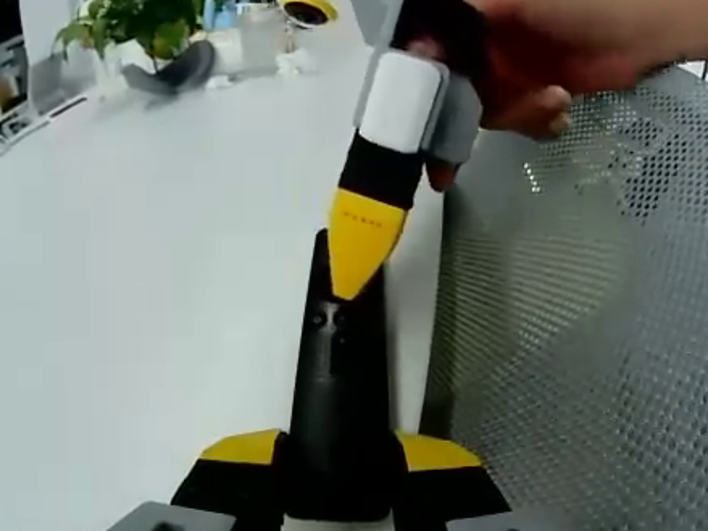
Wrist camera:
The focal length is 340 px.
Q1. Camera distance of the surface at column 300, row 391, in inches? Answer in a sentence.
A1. The surface at column 300, row 391 has a depth from the camera of 5.0 in.

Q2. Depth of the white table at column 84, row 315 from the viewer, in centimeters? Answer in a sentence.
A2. Seen from the camera, the white table at column 84, row 315 lies at a depth of 16.1 cm.

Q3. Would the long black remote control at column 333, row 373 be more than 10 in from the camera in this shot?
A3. no

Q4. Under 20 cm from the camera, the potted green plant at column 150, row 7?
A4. no

